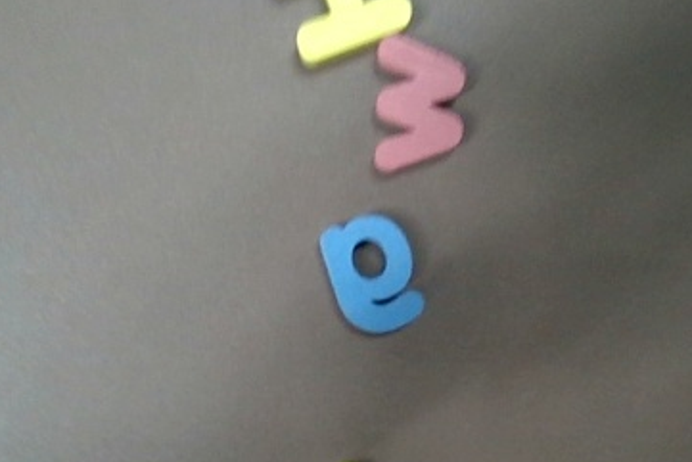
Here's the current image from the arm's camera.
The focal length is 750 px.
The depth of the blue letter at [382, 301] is 0.215 meters.
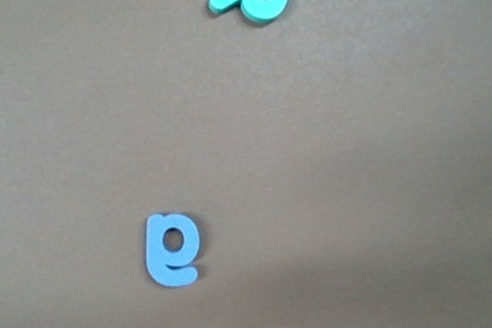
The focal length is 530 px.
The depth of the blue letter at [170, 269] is 0.237 meters.
